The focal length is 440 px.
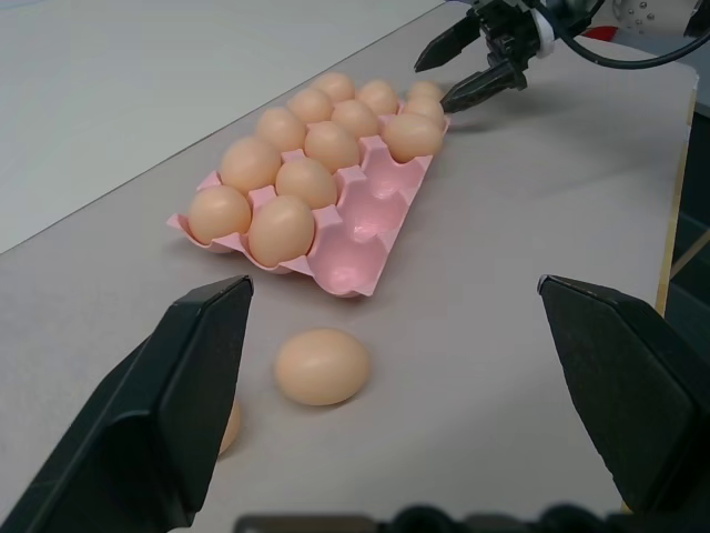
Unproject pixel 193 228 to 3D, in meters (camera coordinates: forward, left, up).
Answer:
(0.270, 0.101, 0.026)

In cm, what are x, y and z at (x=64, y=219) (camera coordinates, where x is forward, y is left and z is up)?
(30.4, 20.5, 3.6)

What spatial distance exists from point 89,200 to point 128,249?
6.4 cm

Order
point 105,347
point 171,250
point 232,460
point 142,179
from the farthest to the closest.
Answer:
point 142,179 → point 171,250 → point 105,347 → point 232,460

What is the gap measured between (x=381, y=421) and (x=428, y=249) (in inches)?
5.37

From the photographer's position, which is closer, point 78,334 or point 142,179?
point 78,334

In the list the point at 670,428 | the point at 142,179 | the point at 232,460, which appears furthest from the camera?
the point at 142,179

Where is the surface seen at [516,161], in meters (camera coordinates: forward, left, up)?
(0.403, -0.149, 0.100)

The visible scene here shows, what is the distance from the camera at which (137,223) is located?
1.006 ft

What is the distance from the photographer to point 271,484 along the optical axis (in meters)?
0.201

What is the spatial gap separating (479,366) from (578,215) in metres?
0.184

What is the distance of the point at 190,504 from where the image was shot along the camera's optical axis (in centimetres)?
7.0

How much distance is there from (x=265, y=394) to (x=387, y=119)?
0.249m

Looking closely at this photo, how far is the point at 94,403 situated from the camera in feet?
0.202

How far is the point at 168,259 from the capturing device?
0.286m

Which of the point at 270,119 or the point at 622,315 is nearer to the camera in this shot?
the point at 622,315

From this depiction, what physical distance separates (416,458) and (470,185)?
0.785ft

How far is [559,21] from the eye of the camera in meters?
0.367

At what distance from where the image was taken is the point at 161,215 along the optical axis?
1.029 feet

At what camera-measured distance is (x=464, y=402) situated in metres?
0.236

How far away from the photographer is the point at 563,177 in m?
0.392

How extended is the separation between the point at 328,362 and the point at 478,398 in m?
0.088

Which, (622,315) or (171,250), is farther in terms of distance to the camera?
(171,250)
